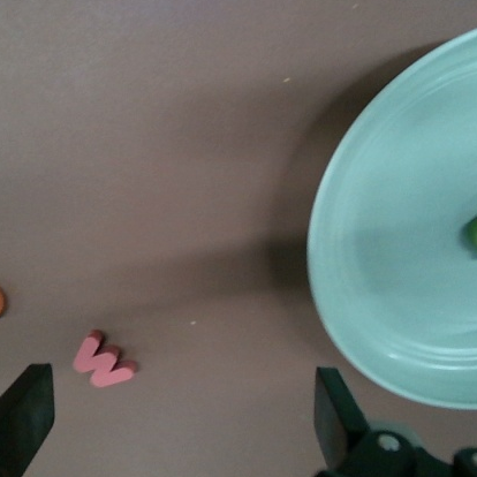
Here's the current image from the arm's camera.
- Relative to where the hand is now, is the green plate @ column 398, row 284 left or right?
= right
- How far ahead along the tool axis is the green plate from the TCP, in centimetres?
= 7.6
